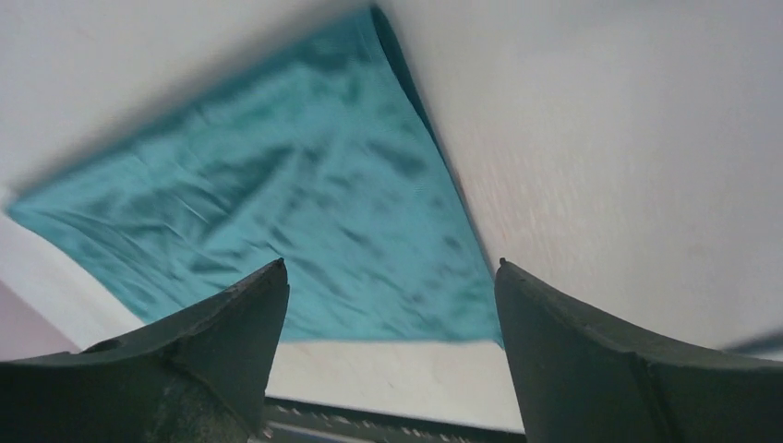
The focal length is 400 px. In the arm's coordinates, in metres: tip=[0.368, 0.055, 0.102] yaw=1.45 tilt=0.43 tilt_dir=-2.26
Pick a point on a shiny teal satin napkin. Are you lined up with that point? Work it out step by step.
Shiny teal satin napkin: at (292, 171)
Going straight down, the gripper lands at: (451, 155)
Gap right in the image ≈ -0.103 m
Gap up in the image ≈ -0.031 m
Image right, in the arm's axes = (cos(yaw), sin(yaw)) = (cos(1.45), sin(1.45)) = (0.121, 0.993)
Image up, in the arm's axes = (-sin(yaw), cos(yaw)) = (-0.993, 0.121)
Move = gap right * image right + gap up * image up = -0.103 * (0.121, 0.993) + (-0.031) * (-0.993, 0.121) = (0.018, -0.106) m
Target = tip + move = (0.368, 0.055) + (0.018, -0.106) = (0.386, -0.051) m
Distance to move = sqrt(0.018^2 + (-0.106)^2) = 0.108 m
Lined up (within 0.02 m)? 0.108 >= 0.02, so no
